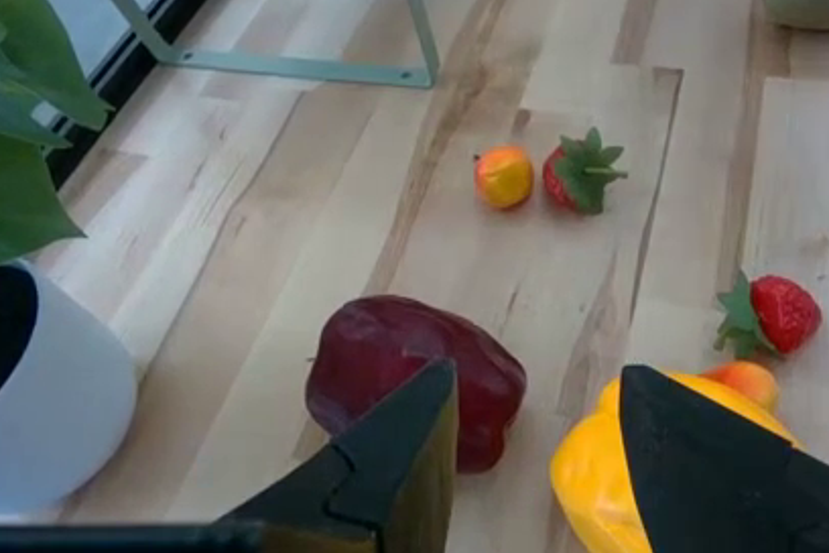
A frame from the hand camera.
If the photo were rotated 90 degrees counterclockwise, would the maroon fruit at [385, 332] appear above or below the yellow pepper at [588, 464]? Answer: Below
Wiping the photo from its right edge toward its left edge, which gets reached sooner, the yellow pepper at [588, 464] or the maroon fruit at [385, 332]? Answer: The yellow pepper
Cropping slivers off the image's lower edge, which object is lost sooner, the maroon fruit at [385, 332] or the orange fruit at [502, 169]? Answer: The maroon fruit
